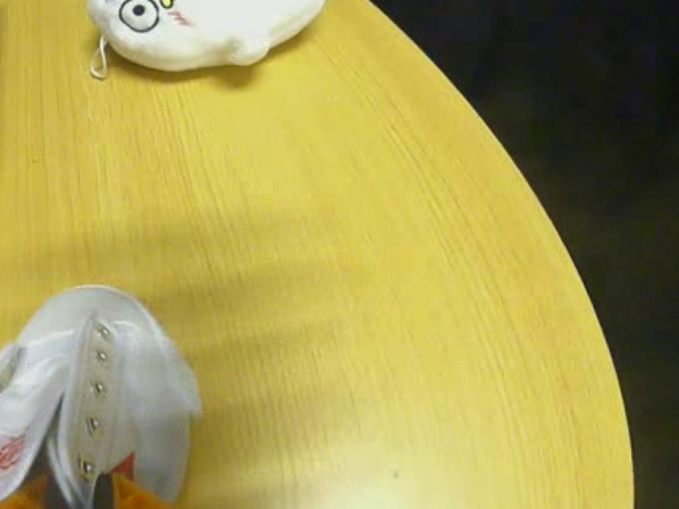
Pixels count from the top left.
how far away is the round yellow wooden table located at 358,291 from the camera in this shot
(Unit: inches)
11.3
Tell me the distance from the viewpoint to the point at 471,121. (Unit: inches)
14.8
Tell me how far it is between the round yellow wooden table located at 358,291 and the point at 29,175. (Unit: inches)
9.2
Length of the straight line joining the point at 417,3 and the point at 275,99? (Unit: inches)
23.9
How far is the point at 275,99 from where the picture was taken? (Unit: inches)
14.3
Depth estimate for the point at 13,323, please. (Unit: inches)
9.6
